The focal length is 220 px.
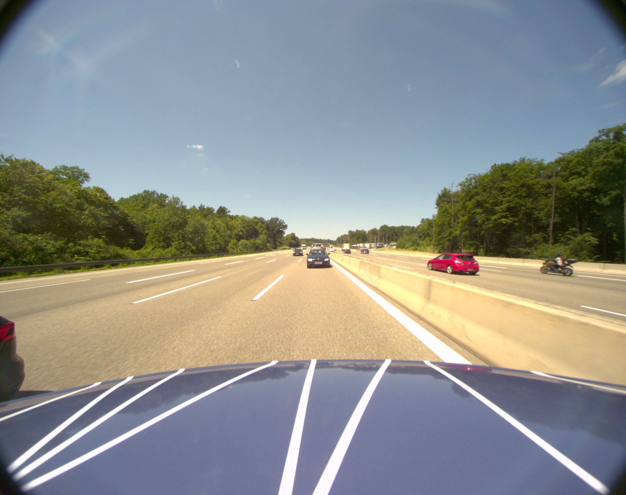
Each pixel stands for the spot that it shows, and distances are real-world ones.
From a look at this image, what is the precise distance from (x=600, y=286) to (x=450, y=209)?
7452cm

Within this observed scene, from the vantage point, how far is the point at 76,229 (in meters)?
24.2

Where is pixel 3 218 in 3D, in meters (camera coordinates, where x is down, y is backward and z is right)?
(-2.71, -18.82, -26.56)

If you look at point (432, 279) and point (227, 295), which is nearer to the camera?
point (227, 295)

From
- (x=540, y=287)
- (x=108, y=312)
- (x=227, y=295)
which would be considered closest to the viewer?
(x=108, y=312)

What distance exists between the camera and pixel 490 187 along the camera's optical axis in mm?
65622

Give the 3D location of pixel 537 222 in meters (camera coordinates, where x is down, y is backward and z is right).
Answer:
(-7.02, -57.02, 57.85)

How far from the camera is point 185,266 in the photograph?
72.4ft

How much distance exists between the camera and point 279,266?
64.1 ft

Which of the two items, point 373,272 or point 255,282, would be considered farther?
point 255,282

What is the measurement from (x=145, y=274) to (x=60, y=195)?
19323 mm

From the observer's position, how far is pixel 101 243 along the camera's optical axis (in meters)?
25.5

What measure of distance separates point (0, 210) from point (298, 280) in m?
29.3

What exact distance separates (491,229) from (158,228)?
293ft

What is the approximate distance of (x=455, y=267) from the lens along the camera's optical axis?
14776 millimetres

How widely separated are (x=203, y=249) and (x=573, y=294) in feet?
171

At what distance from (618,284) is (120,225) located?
6043 cm

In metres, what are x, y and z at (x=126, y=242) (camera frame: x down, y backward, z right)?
(-1.32, -39.64, -33.91)

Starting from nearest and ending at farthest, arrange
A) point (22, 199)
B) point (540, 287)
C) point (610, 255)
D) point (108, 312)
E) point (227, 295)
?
point (108, 312), point (227, 295), point (540, 287), point (22, 199), point (610, 255)

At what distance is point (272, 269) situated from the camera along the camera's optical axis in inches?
681

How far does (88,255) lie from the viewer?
24.5 m

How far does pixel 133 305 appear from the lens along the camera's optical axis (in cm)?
684

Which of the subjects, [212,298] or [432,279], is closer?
[212,298]
